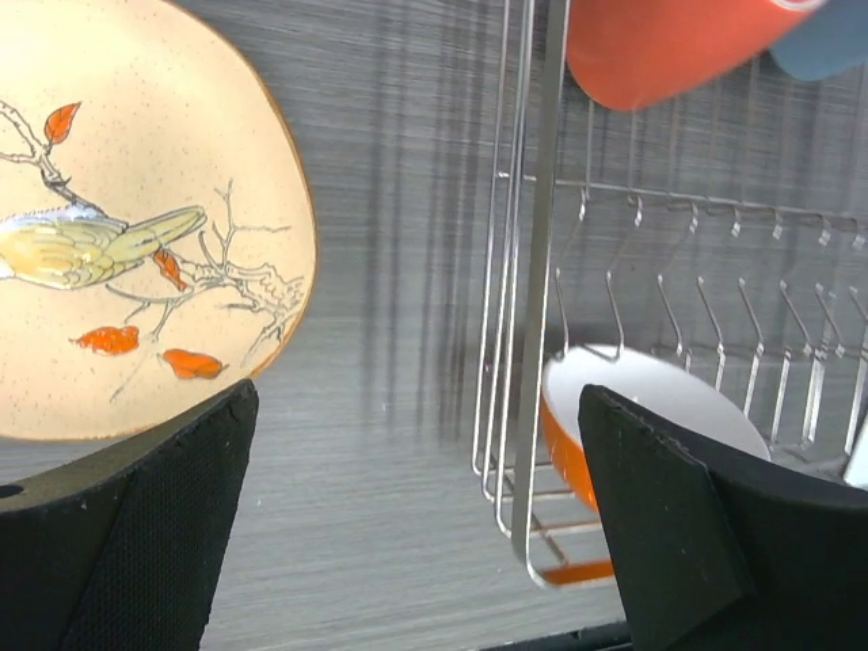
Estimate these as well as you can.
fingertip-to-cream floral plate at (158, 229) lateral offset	Left: 129mm.
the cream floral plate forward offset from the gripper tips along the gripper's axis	118mm.
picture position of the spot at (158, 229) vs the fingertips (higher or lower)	Higher.
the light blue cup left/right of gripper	Right.
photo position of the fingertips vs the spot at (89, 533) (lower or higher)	Higher.
